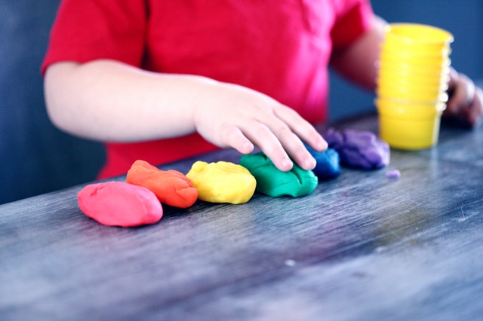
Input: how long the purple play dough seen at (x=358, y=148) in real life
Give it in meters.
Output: 0.06 meters
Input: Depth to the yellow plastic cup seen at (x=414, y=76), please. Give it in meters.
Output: 0.81 meters
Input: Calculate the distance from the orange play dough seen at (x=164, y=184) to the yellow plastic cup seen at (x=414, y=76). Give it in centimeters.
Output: 26 centimeters
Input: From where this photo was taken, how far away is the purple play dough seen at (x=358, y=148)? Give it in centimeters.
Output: 76 centimeters
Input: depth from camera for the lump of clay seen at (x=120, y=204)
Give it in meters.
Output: 0.64 meters
